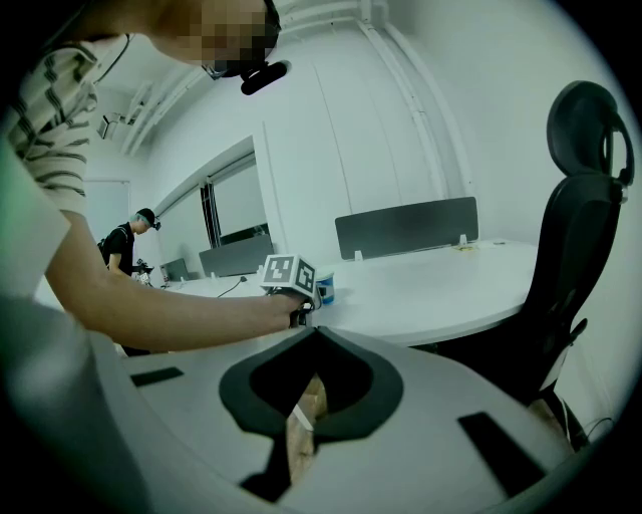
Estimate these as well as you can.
Q1. What's the depth to the spot at pixel <385, 216>?
A. 72.8 centimeters
B. 152.5 centimeters
A1. A

Q2. What's the depth to the spot at pixel <445, 230>?
A. 36.9 centimeters
B. 66.1 centimeters
A2. B

Q3. What's the depth to the spot at pixel <291, 187>?
A. 154.2 centimeters
B. 93.4 centimeters
A3. B

Q4. What's the depth to the spot at pixel <216, 291>?
A. 154.8 centimeters
B. 76.4 centimeters
C. 18.6 centimeters
D. 37.7 centimeters
A4. B

Q5. What's the depth to the spot at pixel <321, 232>?
A. 94.4 centimeters
B. 151.0 centimeters
A5. A

